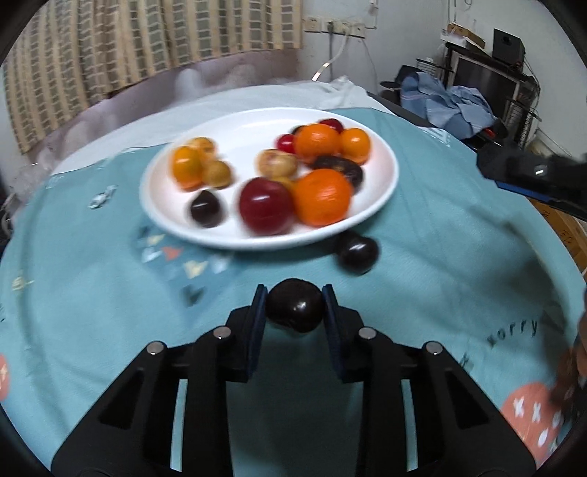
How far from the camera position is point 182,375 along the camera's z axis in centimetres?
6.3

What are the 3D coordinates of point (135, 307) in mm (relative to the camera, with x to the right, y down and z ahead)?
(-116, 55, 129)

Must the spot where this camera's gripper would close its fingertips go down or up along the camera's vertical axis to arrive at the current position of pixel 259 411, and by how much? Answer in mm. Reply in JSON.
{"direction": "down", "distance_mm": 62}

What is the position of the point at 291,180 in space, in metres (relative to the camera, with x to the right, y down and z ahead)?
(-0.002, -0.046, 0.193)

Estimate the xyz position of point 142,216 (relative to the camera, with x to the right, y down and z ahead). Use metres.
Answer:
(-0.150, -0.016, 0.187)

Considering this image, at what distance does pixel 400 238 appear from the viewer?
0.17 meters

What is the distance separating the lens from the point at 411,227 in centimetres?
17.6

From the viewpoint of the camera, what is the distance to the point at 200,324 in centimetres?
12.7

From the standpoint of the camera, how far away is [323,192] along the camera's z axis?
0.497 feet

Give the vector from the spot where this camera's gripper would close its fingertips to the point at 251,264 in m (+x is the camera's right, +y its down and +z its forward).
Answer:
(-0.030, -0.013, 0.026)

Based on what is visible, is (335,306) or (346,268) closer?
(335,306)

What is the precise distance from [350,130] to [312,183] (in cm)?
10.7

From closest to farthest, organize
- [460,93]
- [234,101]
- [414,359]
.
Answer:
1. [414,359]
2. [234,101]
3. [460,93]

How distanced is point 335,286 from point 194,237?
0.10m

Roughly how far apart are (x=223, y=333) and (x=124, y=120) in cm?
111.5

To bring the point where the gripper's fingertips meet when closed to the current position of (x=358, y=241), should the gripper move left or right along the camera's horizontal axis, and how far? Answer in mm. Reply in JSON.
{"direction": "right", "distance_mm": 44}

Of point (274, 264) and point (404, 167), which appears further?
point (404, 167)

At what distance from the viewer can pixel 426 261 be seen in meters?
0.15

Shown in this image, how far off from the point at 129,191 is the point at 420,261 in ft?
1.02

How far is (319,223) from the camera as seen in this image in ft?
0.52

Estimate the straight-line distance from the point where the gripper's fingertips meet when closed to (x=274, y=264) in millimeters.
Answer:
32

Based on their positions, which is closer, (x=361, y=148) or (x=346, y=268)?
(x=346, y=268)

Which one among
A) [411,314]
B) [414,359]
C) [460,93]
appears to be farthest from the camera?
[460,93]

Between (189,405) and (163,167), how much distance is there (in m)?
0.23

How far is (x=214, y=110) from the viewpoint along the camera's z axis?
1.314 ft

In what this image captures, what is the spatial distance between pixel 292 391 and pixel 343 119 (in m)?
0.29

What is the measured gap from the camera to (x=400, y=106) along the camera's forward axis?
42.7cm
